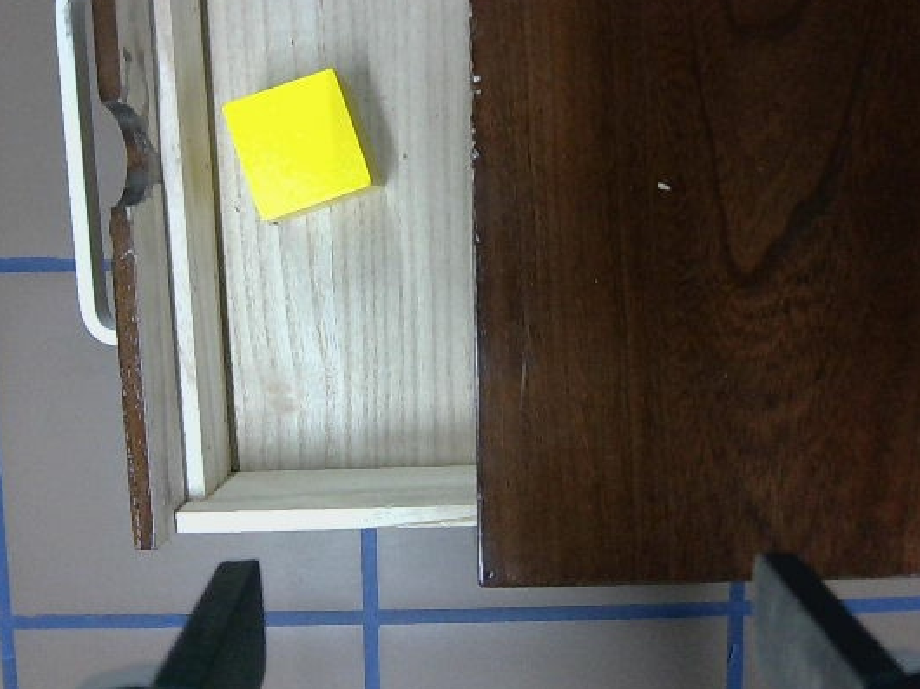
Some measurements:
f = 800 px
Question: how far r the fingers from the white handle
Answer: Approximately 15.6 inches

